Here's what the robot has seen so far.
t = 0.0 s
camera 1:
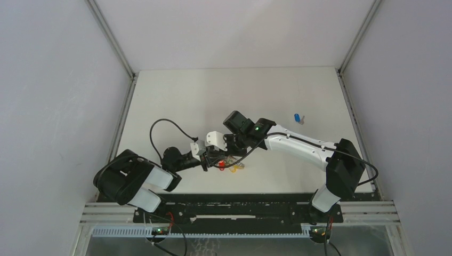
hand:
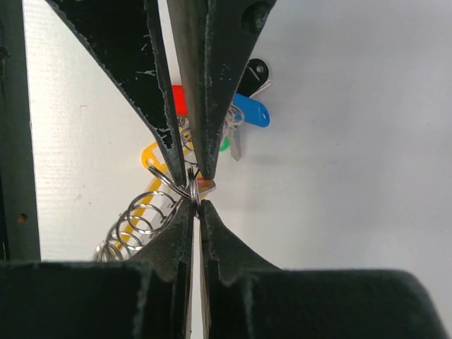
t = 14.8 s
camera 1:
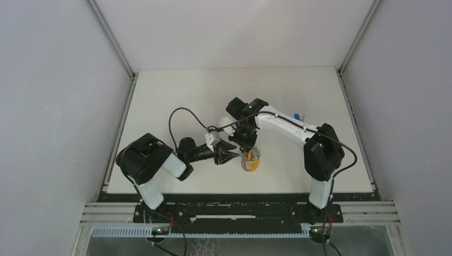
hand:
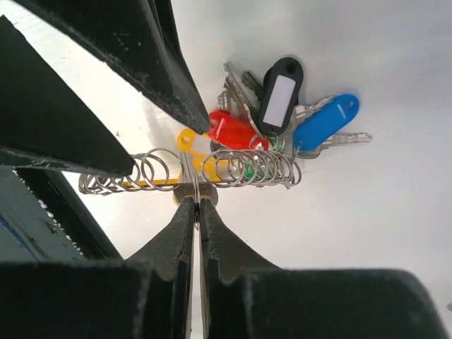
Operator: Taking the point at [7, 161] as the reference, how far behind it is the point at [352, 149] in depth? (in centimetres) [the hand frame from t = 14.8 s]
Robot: ~14.5 cm
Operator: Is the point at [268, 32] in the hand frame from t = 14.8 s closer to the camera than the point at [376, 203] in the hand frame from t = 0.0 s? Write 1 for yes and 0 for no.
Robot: 1
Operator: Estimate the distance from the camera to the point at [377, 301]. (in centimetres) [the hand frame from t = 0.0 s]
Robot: ~3.3 cm
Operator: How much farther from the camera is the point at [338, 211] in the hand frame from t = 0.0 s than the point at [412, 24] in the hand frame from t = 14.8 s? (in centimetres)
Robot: 12.5 cm
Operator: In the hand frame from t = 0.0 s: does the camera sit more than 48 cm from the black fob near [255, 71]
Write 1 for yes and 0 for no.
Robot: 0
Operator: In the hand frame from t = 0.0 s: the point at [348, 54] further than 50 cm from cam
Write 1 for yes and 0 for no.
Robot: 0
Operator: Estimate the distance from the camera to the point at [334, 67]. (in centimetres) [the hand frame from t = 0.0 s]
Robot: ~25.8 cm
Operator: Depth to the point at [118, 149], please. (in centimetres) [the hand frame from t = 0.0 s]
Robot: ~24.1 cm
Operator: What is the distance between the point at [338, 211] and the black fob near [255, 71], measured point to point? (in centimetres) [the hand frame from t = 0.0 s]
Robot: ~15.6 cm
